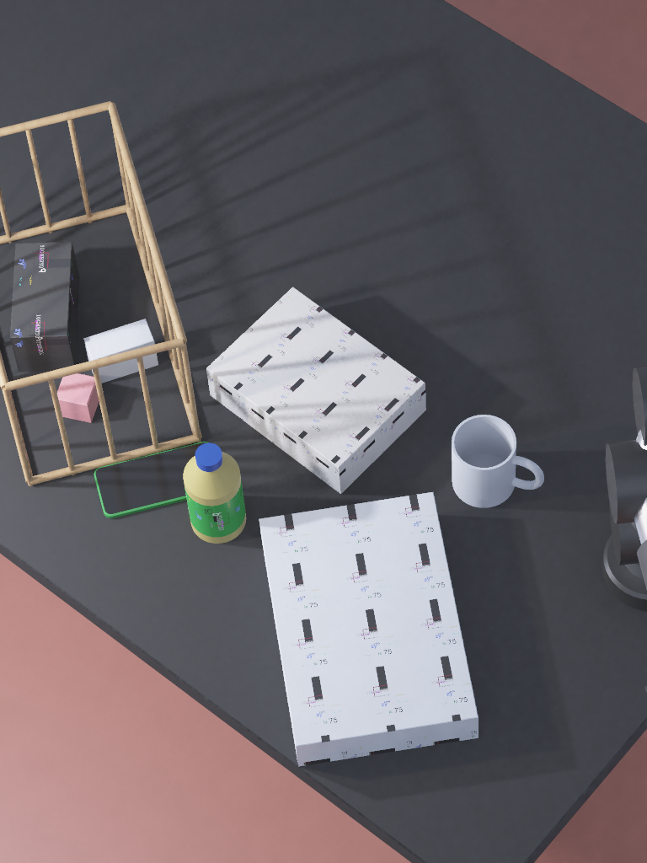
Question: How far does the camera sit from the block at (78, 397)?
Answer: Somewhere near 11.0ft.

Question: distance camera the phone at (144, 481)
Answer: The phone at (144, 481) sits about 10.9ft away.

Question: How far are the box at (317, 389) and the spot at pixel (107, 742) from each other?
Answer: Around 2.6ft, point to point.

